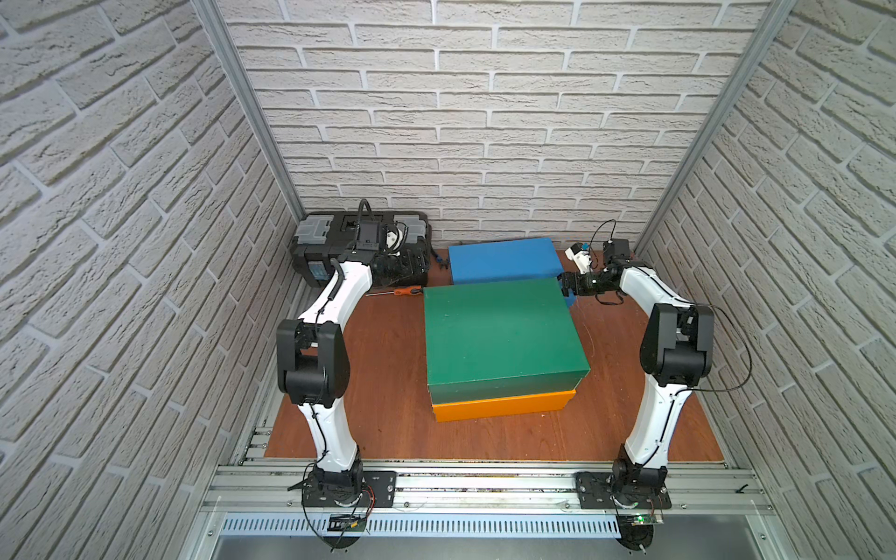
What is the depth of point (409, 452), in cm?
81.0
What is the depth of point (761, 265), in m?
0.754
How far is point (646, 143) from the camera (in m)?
0.959
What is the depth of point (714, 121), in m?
0.874
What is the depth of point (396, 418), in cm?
86.1
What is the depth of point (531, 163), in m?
1.010
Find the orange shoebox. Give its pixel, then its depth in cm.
(532, 403), 78.2 cm
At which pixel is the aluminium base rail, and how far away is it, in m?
(466, 487), 0.770 m
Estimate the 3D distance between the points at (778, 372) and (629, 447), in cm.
36.6
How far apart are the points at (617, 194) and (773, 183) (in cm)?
40.6
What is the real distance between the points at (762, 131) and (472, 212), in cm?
75.4
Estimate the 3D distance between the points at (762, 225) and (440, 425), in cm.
87.4
